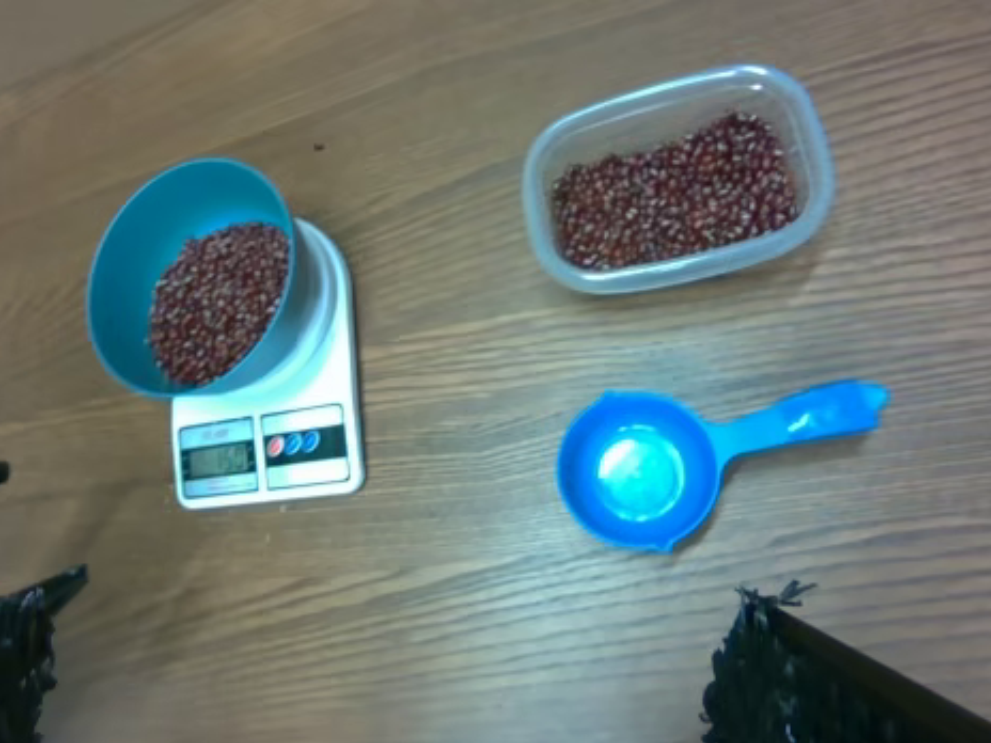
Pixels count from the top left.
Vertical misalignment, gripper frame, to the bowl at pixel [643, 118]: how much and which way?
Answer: Up 4.2 cm
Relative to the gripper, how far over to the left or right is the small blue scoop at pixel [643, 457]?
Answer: Right 14.7 cm
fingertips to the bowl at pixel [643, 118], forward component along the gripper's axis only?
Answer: 37.5 cm
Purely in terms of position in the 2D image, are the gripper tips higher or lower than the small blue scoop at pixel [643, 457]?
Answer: Lower
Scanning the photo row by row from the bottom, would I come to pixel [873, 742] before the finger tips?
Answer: Yes
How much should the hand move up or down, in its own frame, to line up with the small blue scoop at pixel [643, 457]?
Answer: Down 14.1 cm
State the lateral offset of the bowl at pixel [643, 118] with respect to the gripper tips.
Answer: Right 14.9 cm
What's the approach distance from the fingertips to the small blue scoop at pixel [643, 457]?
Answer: 28.3 cm
